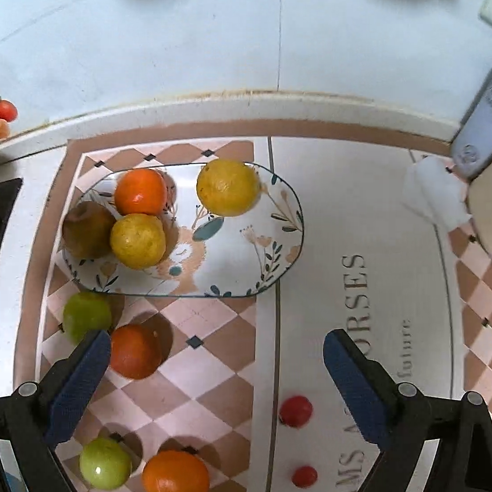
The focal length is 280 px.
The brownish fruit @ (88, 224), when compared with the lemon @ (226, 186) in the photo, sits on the left.
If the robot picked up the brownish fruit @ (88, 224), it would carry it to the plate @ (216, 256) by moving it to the right in the frame.
